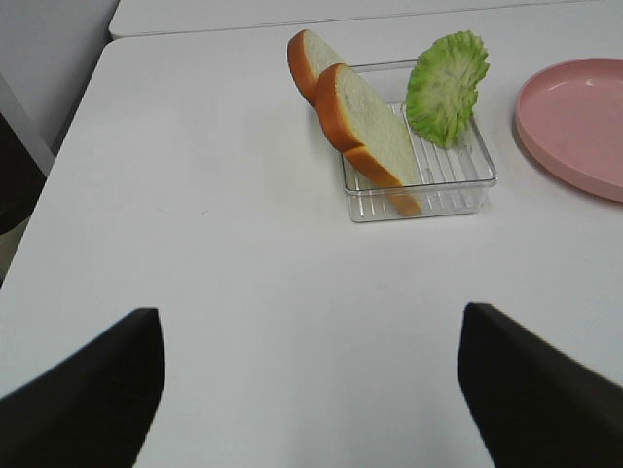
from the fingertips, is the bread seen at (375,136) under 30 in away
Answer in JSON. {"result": true}
